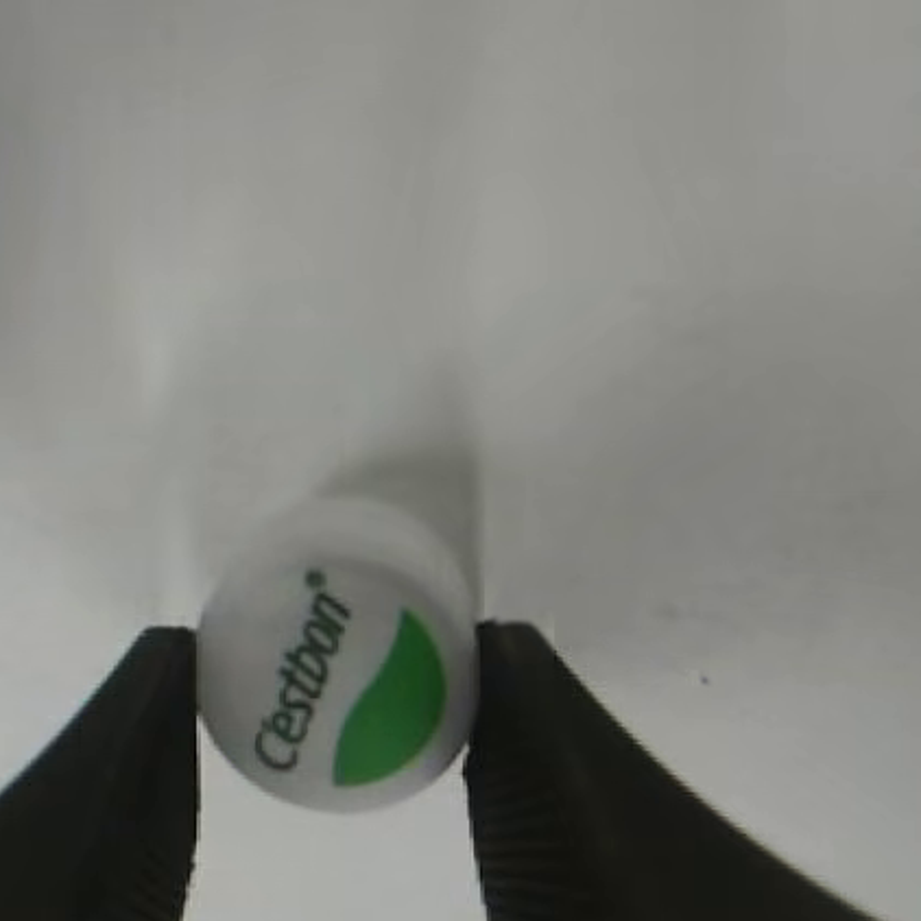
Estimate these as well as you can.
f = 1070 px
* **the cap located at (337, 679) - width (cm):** 3.0
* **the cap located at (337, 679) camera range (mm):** 113
